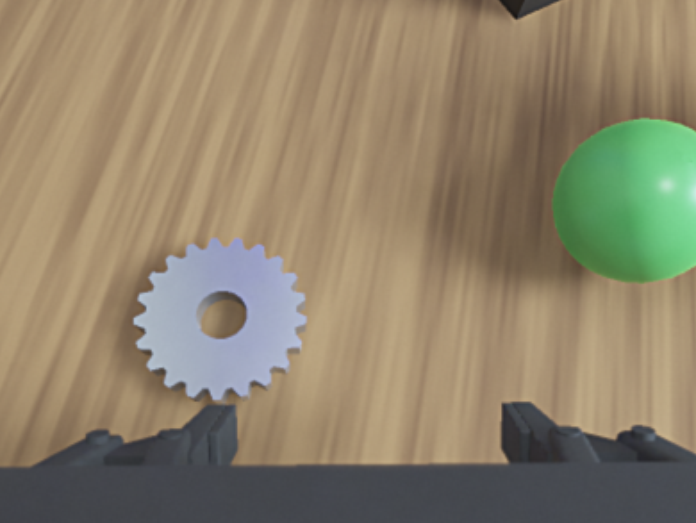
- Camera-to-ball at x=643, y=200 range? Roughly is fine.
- The camera is 16 cm from the ball at x=643, y=200.
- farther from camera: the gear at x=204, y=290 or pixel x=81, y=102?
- Pixel x=81, y=102, I'd say.
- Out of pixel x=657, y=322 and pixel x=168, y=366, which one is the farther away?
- I think pixel x=657, y=322.
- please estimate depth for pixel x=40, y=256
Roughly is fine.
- It's roughly 19 cm from the lens.
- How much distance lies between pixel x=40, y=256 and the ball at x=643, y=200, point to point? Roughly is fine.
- My estimate is 19 cm.
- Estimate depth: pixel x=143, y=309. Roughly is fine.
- Looks like 19 cm.
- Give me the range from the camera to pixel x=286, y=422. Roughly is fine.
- Roughly 18 cm from the viewpoint.
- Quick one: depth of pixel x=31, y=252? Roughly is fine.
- Its depth is about 19 cm.
